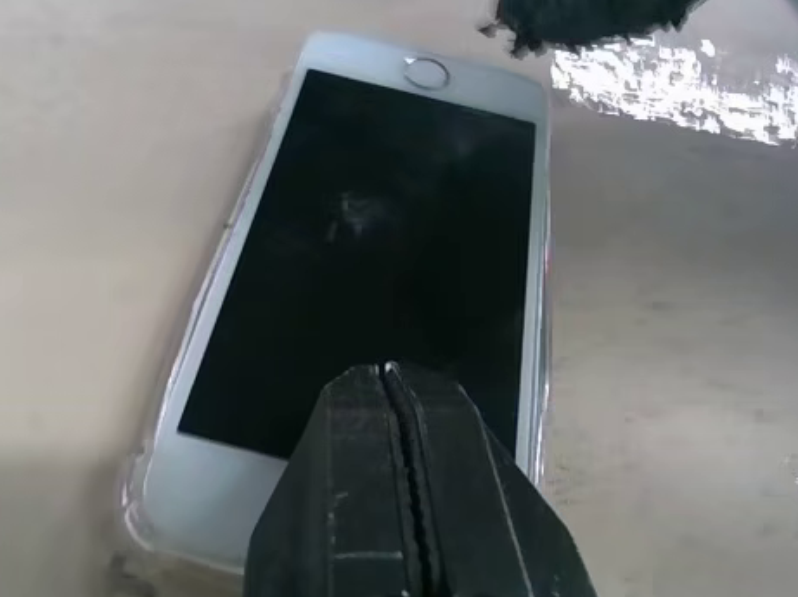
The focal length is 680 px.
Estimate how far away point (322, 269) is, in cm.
12.0
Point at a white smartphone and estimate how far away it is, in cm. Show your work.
Pixel: (386, 239)
Edges: (214, 268), (546, 387)
Apparent size = √((546 − 214)² + (387 − 268)²) = 353 px
True size ≈ 6.0 cm
Depth = focal length × true size / apparent size = 680 × 6.0 / 353 = 11.6 cm
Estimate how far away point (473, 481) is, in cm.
6.6
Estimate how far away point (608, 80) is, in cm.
17.8
